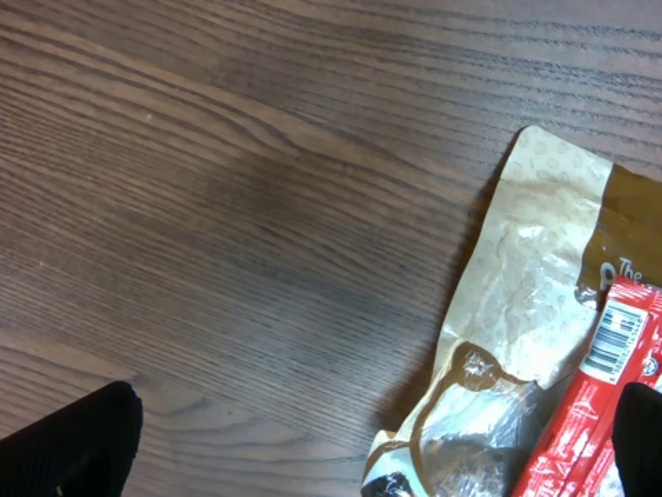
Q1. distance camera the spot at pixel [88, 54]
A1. roughly 0.215 m

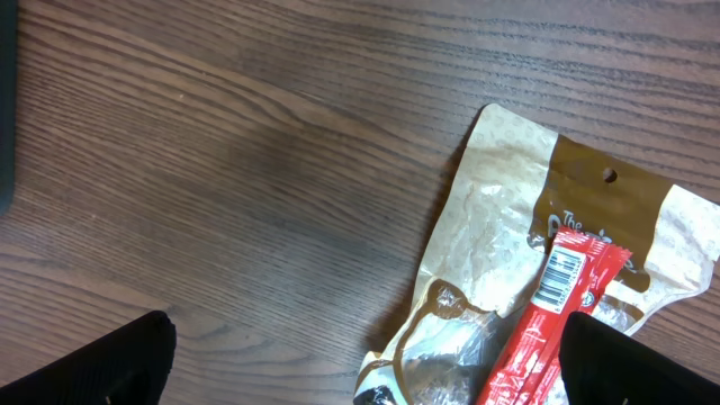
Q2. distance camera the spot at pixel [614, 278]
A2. roughly 0.191 m

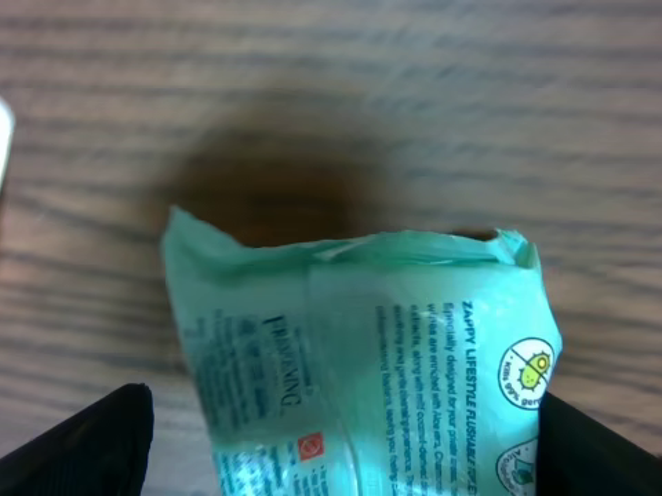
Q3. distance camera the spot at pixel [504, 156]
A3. roughly 0.104 m

